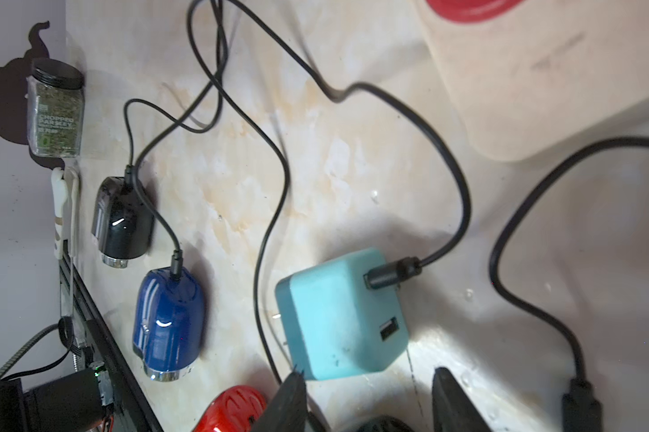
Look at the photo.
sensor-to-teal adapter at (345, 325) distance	4.3 in.
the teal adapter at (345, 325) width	1.9 in.
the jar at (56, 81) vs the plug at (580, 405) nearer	The plug.
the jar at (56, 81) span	4.4 in.
